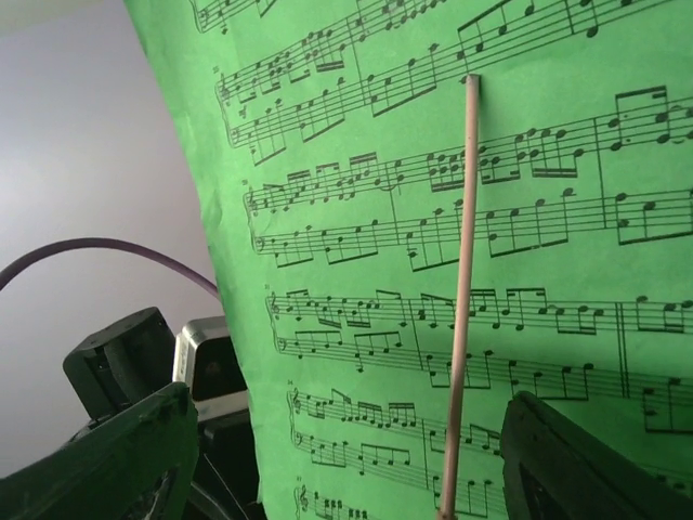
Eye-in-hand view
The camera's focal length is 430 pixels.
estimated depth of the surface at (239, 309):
17.2 centimeters.
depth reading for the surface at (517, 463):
9.5 centimeters.
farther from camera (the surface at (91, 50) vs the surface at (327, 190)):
The surface at (91, 50).
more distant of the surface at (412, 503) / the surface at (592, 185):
The surface at (412, 503).
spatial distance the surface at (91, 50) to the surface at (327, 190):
58.4 centimeters.
